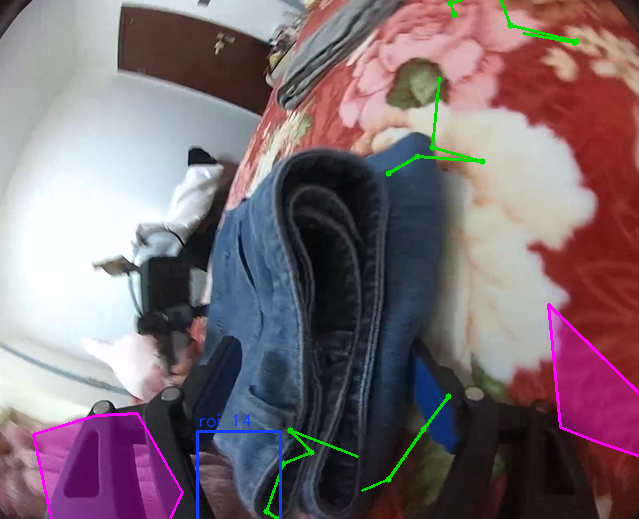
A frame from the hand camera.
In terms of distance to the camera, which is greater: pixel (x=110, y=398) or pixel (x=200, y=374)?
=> pixel (x=110, y=398)
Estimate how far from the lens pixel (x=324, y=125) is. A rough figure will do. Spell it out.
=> twenty-eight centimetres
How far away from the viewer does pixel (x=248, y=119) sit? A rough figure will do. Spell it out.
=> two hundred forty-three centimetres
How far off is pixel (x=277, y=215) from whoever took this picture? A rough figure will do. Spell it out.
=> eleven centimetres
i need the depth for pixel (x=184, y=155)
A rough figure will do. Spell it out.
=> two hundred six centimetres
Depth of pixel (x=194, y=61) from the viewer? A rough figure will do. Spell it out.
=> one hundred sixty-nine centimetres
